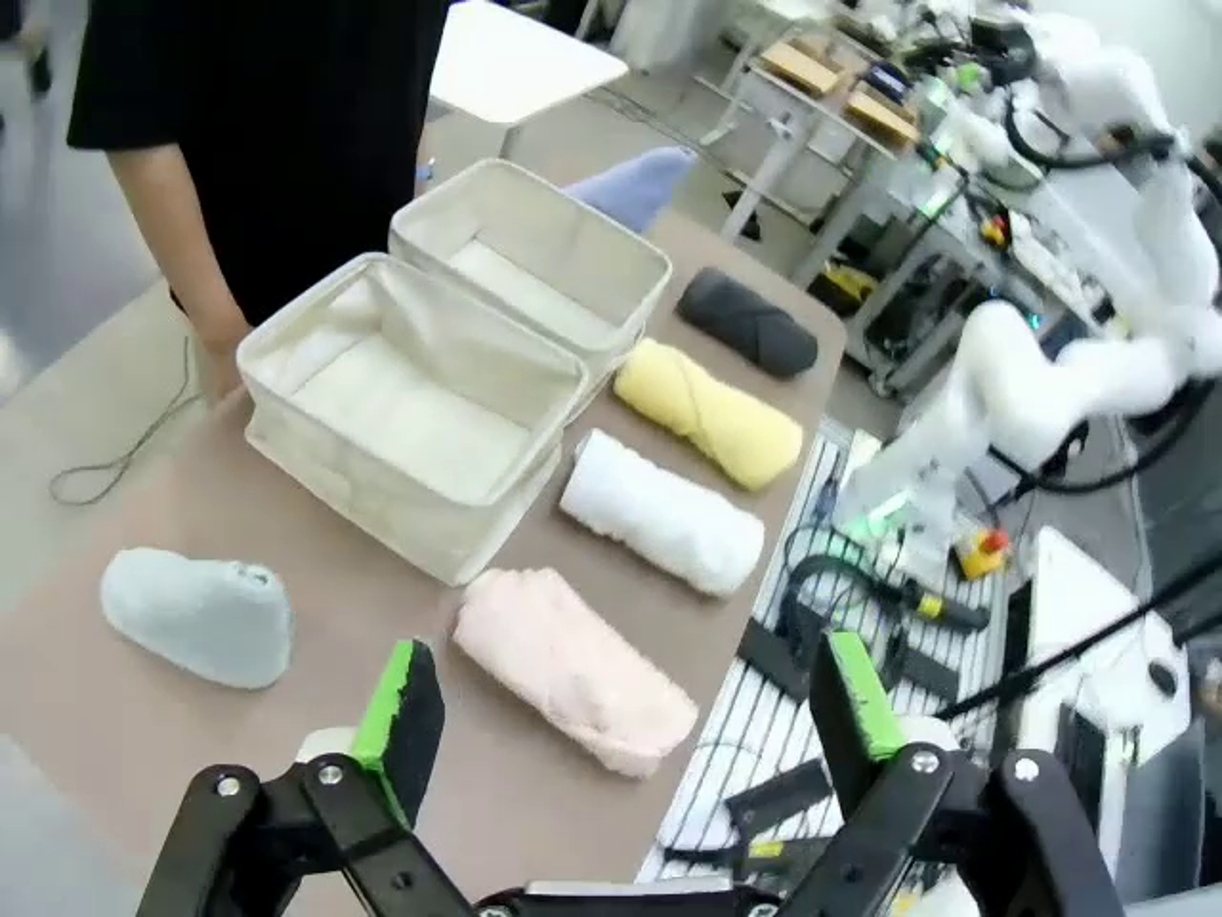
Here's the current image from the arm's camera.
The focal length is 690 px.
Input: Compared to the white roll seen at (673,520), is the light blue towel seen at (634,190) down or up on screen?
a) up
b) down
Output: a)
Input: Does the white roll measure less than 60 millimetres in width?
a) Yes
b) No
Output: b)
